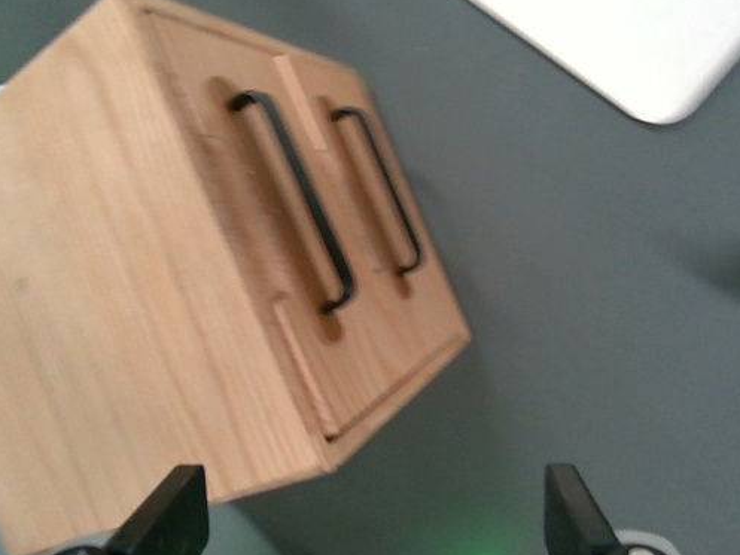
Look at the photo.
the point at 468,286 vs the point at 230,174 farther - The point at 468,286.
the point at 221,493 vs the point at 597,287 farther - The point at 597,287.
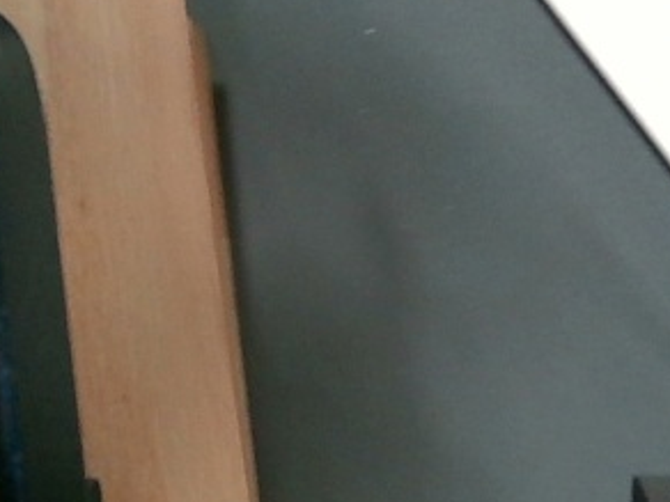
the point at 60,163 vs the point at 499,404 farther - The point at 499,404.
the point at 304,310 vs the point at 92,273 farther - The point at 304,310.
